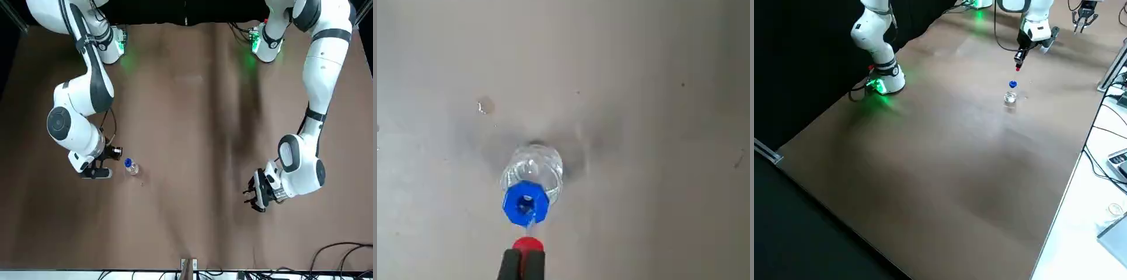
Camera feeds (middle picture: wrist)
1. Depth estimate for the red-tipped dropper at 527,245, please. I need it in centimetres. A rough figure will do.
Somewhere near 15 cm.
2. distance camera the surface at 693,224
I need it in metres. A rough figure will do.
Maybe 0.38 m.
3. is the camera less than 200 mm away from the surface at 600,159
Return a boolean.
false
